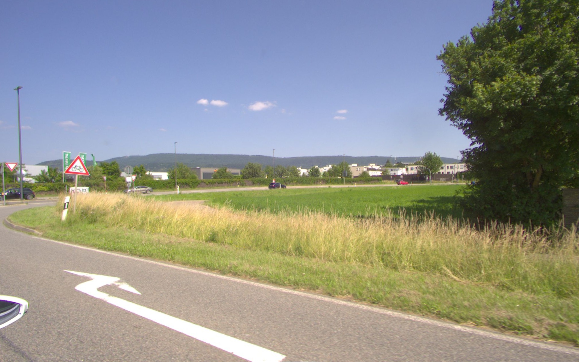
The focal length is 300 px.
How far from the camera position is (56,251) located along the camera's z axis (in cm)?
707

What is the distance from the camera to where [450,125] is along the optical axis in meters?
11.2

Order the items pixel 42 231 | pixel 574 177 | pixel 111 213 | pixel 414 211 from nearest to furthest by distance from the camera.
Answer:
pixel 574 177 → pixel 42 231 → pixel 111 213 → pixel 414 211

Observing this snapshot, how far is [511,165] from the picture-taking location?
1117 centimetres

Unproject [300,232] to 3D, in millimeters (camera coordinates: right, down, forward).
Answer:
(305, 1275, 8537)

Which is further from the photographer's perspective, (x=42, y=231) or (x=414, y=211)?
(x=414, y=211)

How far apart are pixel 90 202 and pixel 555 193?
775 inches

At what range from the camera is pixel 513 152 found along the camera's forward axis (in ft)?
32.7

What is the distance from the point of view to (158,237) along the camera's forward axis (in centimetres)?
882

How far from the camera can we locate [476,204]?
11.9 meters

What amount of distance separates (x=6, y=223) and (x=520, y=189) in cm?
2100

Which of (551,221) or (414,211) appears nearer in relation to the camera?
(551,221)

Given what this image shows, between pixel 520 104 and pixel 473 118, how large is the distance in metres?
2.79

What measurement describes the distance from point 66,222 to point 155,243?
5272mm

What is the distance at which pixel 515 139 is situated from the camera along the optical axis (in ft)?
28.2

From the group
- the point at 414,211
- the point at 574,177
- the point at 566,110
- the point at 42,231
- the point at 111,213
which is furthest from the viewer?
the point at 414,211

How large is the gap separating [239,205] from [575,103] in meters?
18.0

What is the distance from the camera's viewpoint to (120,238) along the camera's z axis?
845 cm

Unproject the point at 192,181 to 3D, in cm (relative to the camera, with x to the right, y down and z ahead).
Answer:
(-2281, -109, 6906)

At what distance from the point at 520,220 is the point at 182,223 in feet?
39.6

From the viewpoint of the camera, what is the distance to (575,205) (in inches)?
401

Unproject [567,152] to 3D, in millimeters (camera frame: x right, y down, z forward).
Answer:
(8461, -1007, 9026)

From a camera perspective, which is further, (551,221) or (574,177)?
(551,221)
